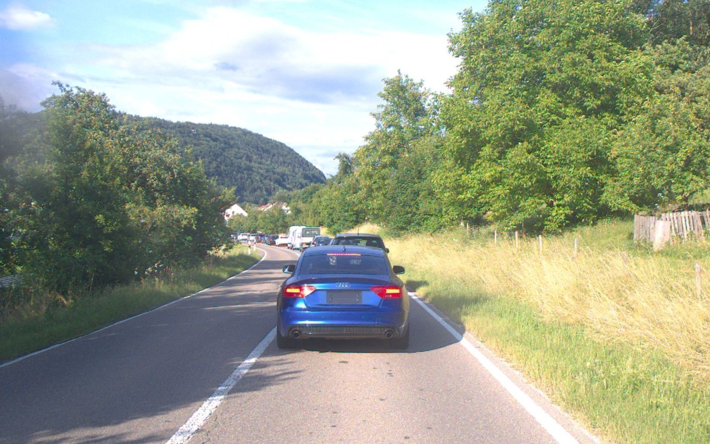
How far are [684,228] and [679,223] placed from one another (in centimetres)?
24

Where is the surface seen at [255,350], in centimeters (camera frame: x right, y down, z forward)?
(-133, 164, 1002)

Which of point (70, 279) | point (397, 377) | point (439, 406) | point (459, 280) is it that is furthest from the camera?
point (459, 280)

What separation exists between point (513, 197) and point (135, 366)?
917 inches

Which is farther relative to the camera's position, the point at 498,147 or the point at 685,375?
the point at 498,147

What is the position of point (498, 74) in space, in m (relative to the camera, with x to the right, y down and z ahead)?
(5.92, -5.77, 30.74)

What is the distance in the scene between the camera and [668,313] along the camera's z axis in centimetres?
1006

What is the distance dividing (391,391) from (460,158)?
25.8 meters

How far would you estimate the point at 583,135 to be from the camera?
28.5 metres

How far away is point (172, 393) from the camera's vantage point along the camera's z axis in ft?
24.1

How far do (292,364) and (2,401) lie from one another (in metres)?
3.17

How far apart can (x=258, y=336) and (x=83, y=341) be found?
2545 millimetres

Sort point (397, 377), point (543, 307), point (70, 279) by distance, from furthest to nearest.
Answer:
point (70, 279)
point (543, 307)
point (397, 377)

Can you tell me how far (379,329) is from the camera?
9437 millimetres

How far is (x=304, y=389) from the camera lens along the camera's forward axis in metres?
7.53

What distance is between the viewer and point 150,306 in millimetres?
16286

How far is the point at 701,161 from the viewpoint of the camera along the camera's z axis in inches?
839

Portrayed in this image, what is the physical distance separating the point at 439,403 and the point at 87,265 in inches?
632

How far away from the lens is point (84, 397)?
719 cm

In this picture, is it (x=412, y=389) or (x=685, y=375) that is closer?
(x=685, y=375)

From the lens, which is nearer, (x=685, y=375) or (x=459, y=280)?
(x=685, y=375)

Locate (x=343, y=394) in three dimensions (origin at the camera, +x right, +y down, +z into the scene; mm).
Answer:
(-114, 1648, 7522)

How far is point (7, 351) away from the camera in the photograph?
9680 millimetres
